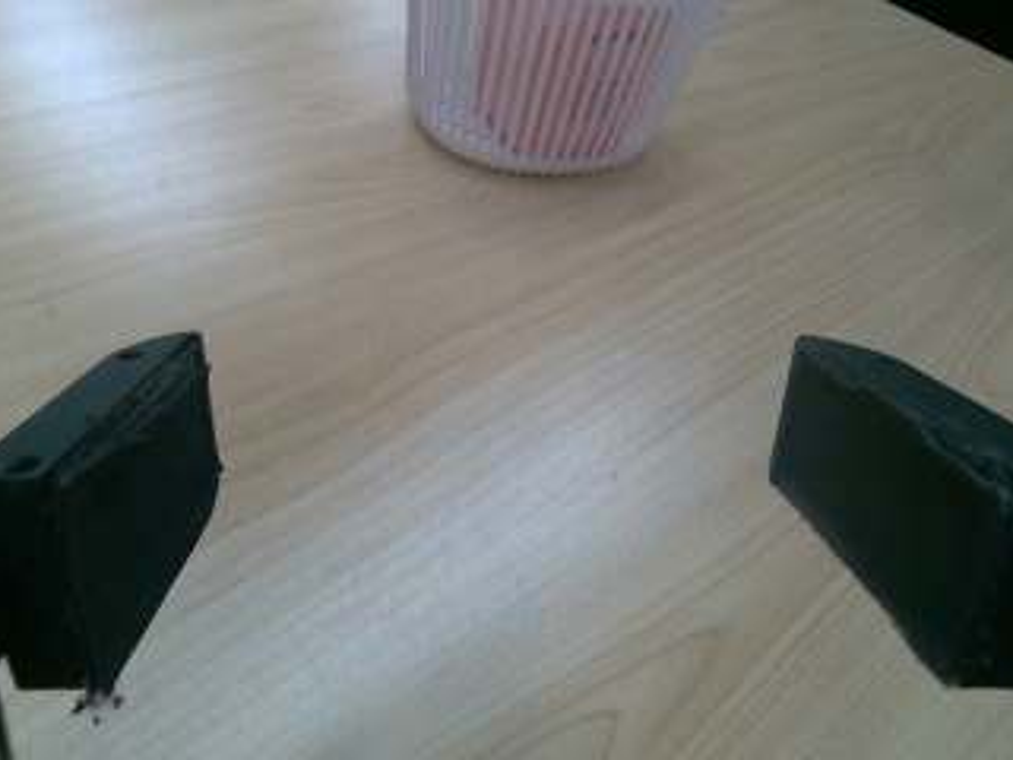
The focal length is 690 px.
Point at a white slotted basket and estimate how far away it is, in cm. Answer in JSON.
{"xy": [542, 77], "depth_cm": 27.9}
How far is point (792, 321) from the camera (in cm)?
28.3
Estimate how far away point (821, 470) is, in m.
0.091
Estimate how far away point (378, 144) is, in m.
0.326
